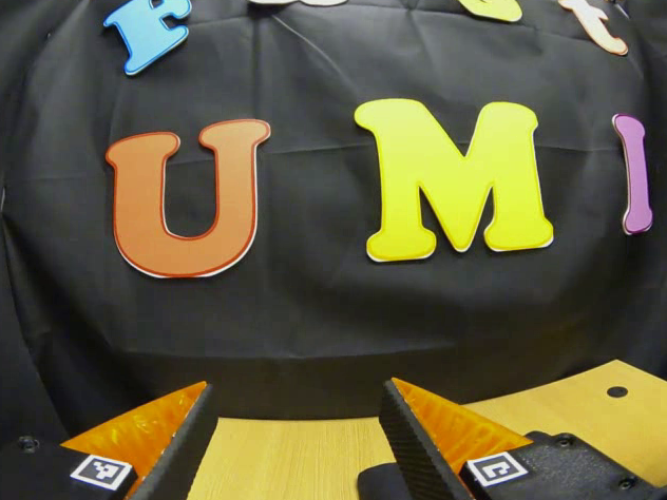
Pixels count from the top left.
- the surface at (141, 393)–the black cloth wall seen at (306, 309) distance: 408 mm.
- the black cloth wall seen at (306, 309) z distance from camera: 510 mm.
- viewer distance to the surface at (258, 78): 523 mm.
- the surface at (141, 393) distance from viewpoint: 541 mm.
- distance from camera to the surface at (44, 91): 459 mm.
